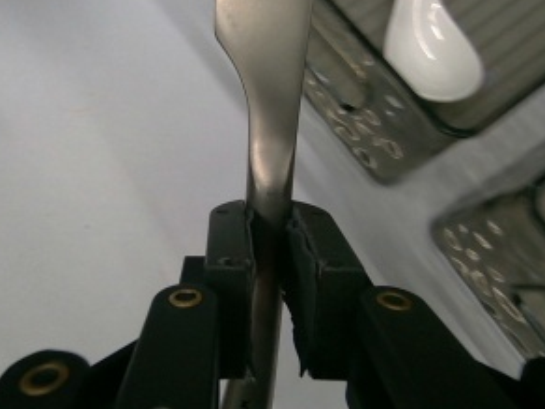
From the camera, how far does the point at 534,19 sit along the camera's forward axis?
229mm

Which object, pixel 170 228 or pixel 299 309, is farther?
pixel 170 228

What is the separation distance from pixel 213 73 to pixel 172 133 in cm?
4.0

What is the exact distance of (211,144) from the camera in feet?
0.688

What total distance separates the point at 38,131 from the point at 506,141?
24.3cm

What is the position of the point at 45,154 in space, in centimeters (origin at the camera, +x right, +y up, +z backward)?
(-12.2, 2.7, -20.5)

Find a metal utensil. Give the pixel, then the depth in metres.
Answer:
(265, 92), 0.092 metres

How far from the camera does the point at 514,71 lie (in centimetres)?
22.3

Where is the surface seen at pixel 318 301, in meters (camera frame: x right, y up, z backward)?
(0.008, -0.018, -0.076)

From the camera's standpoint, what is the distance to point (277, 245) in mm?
101

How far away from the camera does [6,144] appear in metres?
0.205

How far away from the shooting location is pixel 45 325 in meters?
0.190

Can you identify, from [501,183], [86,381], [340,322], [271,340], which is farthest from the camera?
[501,183]

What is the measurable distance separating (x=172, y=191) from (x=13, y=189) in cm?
8.6

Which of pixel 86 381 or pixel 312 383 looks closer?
pixel 86 381

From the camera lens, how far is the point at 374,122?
20.8 centimetres

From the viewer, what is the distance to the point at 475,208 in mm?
203

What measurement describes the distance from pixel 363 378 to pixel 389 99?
170 mm
